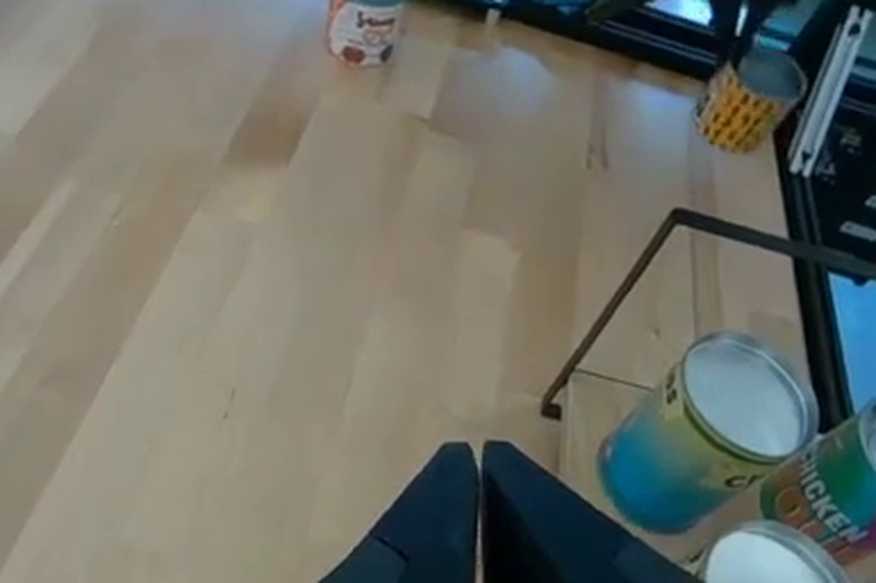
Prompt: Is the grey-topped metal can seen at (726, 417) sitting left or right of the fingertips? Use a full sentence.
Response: To bring the tool in line with the grey-topped metal can seen at (726, 417), nudge it right.

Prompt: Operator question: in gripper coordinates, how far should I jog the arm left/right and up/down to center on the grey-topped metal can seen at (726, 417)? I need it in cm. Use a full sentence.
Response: In the gripper's own frame, pointing the fingers straight at the grey-topped metal can seen at (726, 417) calls for a shift of 13.7 centimetres to the right and 9.0 centimetres down.

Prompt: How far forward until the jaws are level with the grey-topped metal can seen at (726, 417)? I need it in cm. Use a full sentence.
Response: The approach depth from the fingertips to the grey-topped metal can seen at (726, 417) is about 20.7 centimetres.

